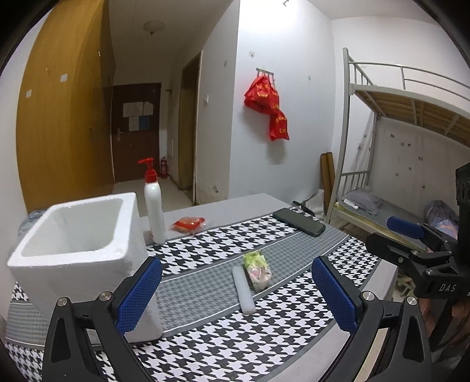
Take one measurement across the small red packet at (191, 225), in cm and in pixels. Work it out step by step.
True size ~ 8.6 cm
Opposite edges: (171, 225), (203, 225)
Size in the image = 203 - 171 = 32 px
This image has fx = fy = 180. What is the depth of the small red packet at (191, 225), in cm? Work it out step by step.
Depth = focal length * true size / size in the image = 180 * 8.6 / 32 = 48.4 cm
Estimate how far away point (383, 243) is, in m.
0.109
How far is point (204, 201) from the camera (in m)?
2.095
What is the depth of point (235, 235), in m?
0.459
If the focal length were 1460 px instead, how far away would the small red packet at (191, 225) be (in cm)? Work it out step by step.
Depth = focal length * true size / size in the image = 1460 * 8.6 / 32 = 392.4 cm
